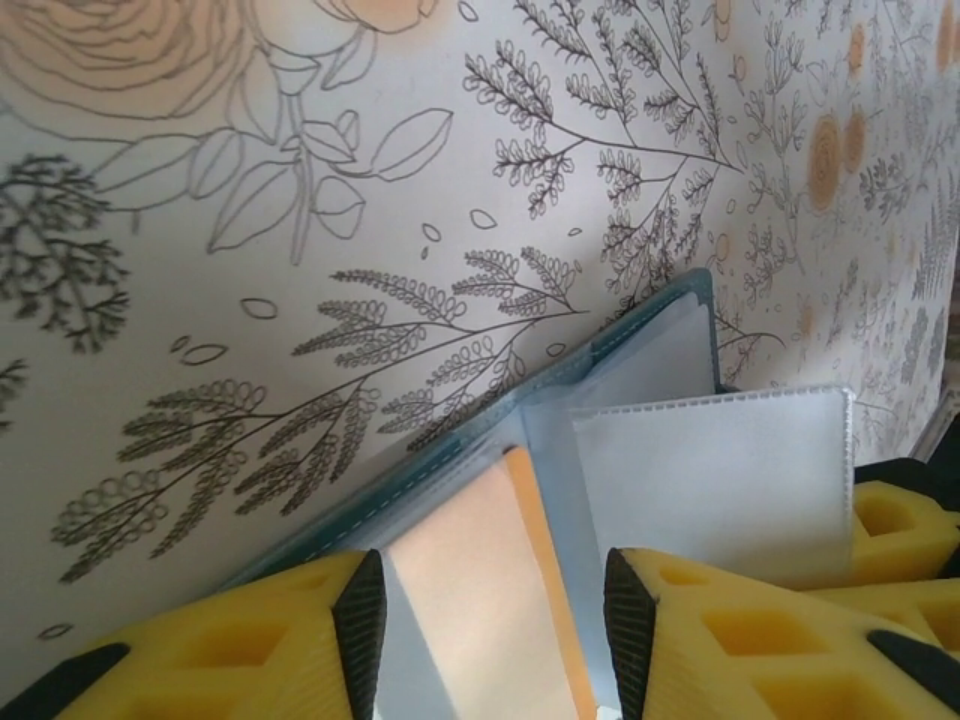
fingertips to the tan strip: 35 millimeters
